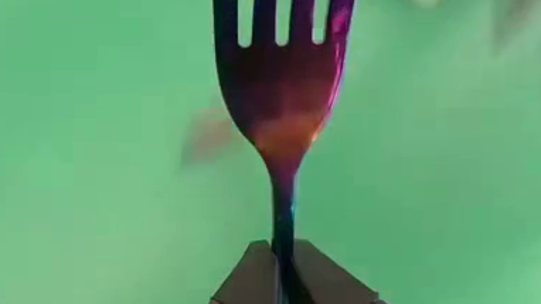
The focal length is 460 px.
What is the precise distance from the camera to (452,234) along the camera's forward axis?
0.905 ft

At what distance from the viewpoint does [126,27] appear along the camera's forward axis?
25.5cm

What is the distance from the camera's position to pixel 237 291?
2.97 inches

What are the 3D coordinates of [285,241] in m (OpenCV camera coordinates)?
(0.003, 0.019, 0.097)

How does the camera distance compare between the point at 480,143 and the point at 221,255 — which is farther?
the point at 480,143

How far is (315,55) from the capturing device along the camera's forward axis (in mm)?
94

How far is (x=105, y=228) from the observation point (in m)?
0.208

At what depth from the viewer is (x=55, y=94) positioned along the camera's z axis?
225 mm

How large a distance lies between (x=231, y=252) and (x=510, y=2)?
1.030 feet

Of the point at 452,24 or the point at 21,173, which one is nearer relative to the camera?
the point at 21,173

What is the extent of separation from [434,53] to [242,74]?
273mm

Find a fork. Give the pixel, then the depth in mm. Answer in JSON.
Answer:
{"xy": [278, 61], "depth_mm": 93}

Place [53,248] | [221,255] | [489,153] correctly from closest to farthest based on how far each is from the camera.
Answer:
[53,248]
[221,255]
[489,153]

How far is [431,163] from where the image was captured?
292 millimetres

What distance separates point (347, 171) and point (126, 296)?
14.0cm

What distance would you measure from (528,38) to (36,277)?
38.2 cm

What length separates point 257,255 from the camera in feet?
0.308

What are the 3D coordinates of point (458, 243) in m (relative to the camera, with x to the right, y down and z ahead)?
(0.110, 0.054, 0.275)
